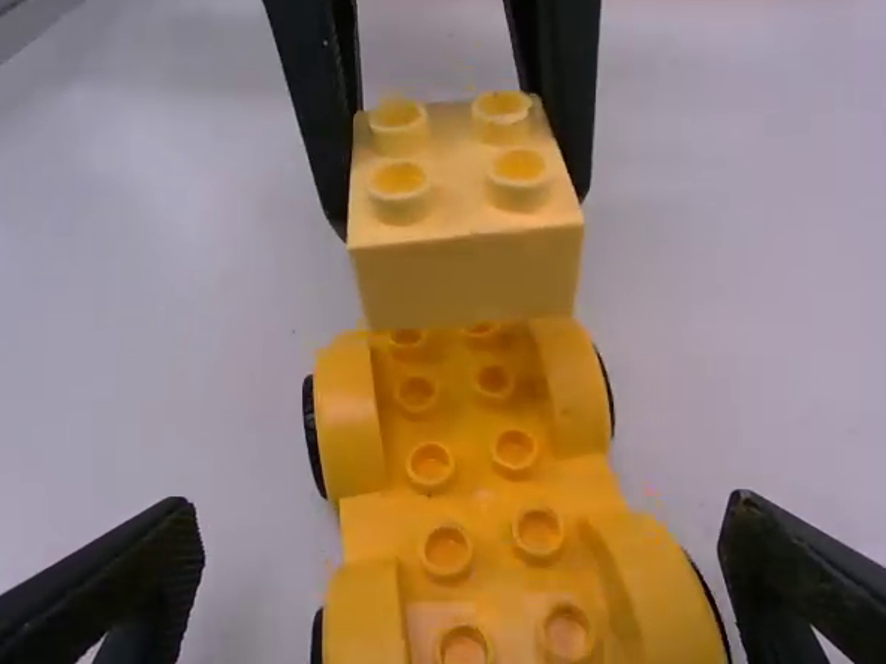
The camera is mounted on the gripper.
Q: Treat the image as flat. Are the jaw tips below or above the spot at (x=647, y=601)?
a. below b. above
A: b
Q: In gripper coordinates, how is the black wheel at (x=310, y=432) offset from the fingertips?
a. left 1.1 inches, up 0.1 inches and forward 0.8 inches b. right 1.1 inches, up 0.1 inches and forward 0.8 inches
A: a
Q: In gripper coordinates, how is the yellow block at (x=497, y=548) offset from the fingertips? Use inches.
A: right 0.3 inches, down 0.3 inches and forward 0.1 inches
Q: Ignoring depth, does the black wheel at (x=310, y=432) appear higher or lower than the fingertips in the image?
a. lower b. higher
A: b
